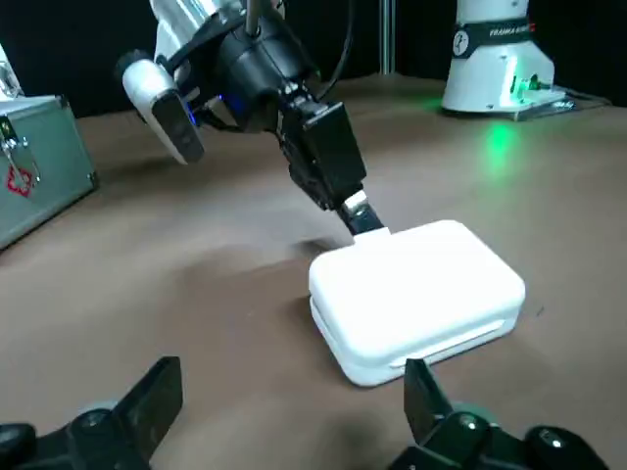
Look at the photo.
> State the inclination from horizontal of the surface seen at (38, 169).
85°
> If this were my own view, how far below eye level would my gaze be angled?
29°
